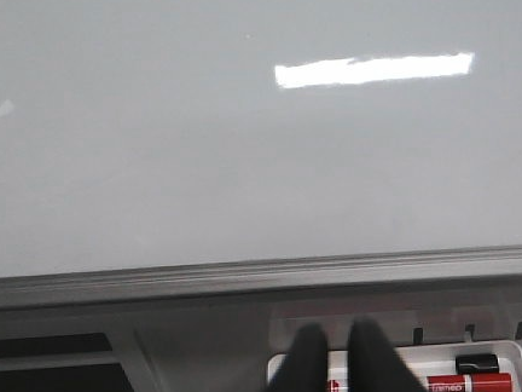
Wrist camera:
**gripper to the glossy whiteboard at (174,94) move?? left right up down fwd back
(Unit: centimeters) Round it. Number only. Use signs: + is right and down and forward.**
-9, -1, 24

